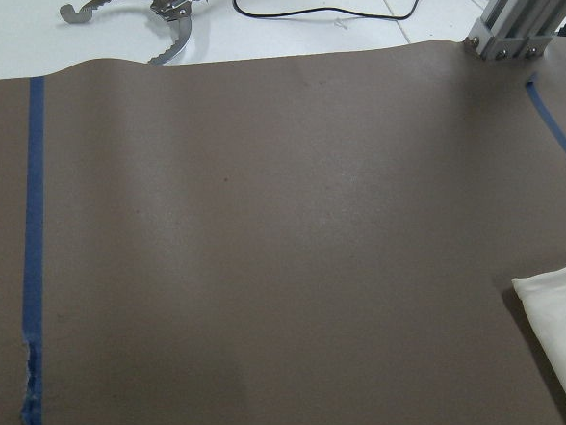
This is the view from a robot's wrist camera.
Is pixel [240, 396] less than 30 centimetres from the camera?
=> Yes
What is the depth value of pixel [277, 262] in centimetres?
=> 28
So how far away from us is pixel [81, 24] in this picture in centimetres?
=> 52
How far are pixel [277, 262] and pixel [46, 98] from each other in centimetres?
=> 21
